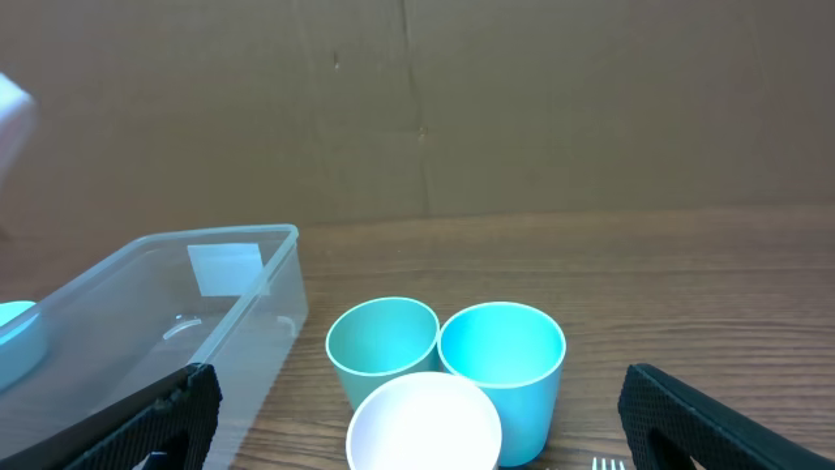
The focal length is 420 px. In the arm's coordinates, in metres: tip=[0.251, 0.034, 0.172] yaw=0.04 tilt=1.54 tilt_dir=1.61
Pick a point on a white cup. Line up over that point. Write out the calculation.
White cup: at (424, 426)
Going straight down, the gripper lands: below the picture
Offset right in the picture ≈ -0.010 m
Offset up in the picture ≈ 0.084 m
Picture right, in the arm's axes = (cos(yaw), sin(yaw)) = (cos(0.04), sin(0.04)) = (0.999, 0.040)
Picture up, in the arm's axes = (-sin(yaw), cos(yaw)) = (-0.040, 0.999)
Move = offset right * picture right + offset up * picture up = -0.010 * (0.999, 0.040) + 0.084 * (-0.040, 0.999) = (-0.013, 0.084) m
Target = tip + move = (0.251, 0.034) + (-0.013, 0.084) = (0.238, 0.118) m
Distance to move = sqrt((-0.013)^2 + 0.084^2) = 0.085 m
Already lined up (within 0.02 m)? 0.085 >= 0.02, so no
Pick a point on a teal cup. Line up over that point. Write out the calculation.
Teal cup: at (502, 340)
Going straight down, the gripper lands: below the picture
Offset right in the picture ≈ 0.046 m
Offset up in the picture ≈ 0.162 m
Picture right, in the arm's axes = (cos(yaw), sin(yaw)) = (cos(0.04), sin(0.04)) = (0.999, 0.040)
Picture up, in the arm's axes = (-sin(yaw), cos(yaw)) = (-0.040, 0.999)
Move = offset right * picture right + offset up * picture up = 0.046 * (0.999, 0.040) + 0.162 * (-0.040, 0.999) = (0.039, 0.164) m
Target = tip + move = (0.251, 0.034) + (0.039, 0.164) = (0.290, 0.198) m
Distance to move = sqrt(0.039^2 + 0.164^2) = 0.169 m
Already lined up (within 0.02 m)? 0.169 >= 0.02, so no
